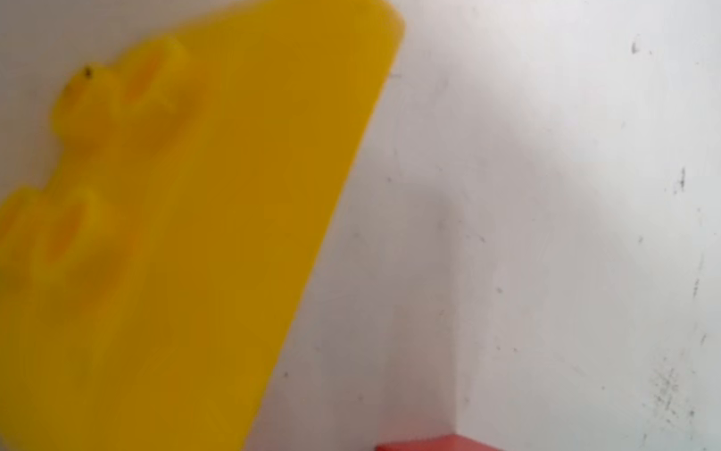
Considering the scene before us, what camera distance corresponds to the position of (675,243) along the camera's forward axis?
0.899 ft

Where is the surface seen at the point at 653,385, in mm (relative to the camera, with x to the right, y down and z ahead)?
(119, 62, 264)

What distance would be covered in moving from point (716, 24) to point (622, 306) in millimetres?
147

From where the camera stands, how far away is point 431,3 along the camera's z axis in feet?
0.430

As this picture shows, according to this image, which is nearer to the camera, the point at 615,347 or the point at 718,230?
the point at 615,347

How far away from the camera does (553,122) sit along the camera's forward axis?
7.05 inches

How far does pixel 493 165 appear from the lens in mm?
155

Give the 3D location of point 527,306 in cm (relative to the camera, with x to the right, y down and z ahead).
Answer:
(4.6, 2.1, 17.4)

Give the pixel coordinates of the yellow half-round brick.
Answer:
(169, 293)

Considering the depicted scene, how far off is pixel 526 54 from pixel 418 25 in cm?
4.8

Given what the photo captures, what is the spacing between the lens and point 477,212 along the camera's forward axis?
151 millimetres

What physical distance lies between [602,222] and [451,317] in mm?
91

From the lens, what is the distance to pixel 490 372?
160 mm

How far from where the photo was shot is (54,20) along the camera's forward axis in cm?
7.2

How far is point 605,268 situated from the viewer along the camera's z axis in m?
0.215

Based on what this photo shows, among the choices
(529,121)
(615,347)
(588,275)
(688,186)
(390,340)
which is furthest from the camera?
(688,186)

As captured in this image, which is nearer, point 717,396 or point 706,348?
point 706,348
